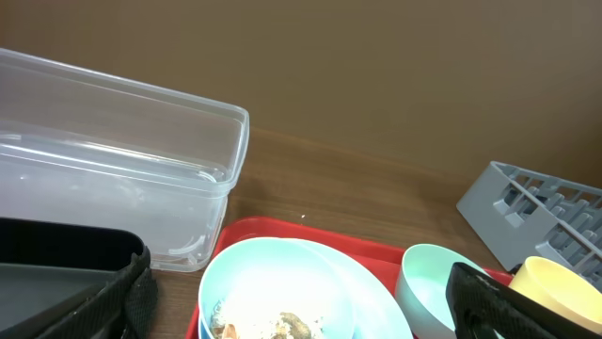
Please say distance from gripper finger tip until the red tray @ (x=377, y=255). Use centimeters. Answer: About 30.3 centimeters straight-line.
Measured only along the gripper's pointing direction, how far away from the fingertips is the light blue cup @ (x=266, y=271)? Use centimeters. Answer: 13.7 centimeters more.
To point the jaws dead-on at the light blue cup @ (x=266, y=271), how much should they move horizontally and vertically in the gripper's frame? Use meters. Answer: Go 0.031 meters to the left and 0.131 meters down.
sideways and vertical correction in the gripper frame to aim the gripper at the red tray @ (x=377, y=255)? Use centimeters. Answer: To line the gripper up with the red tray @ (x=377, y=255) in its own frame, it should move 9.3 centimeters to the right and 18.6 centimeters down.
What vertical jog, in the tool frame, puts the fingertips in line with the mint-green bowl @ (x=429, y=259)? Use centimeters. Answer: The gripper should go 17.5 centimeters down.
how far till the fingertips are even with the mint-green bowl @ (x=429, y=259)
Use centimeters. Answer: Still 20.0 centimeters.
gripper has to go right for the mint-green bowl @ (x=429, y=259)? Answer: Yep.
